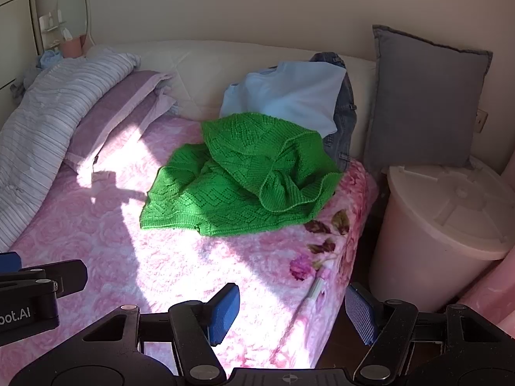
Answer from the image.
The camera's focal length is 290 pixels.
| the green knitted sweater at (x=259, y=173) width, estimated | 296 millimeters |
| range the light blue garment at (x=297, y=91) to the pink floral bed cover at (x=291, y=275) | 464 millimeters |
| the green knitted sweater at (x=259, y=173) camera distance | 691 millimeters |
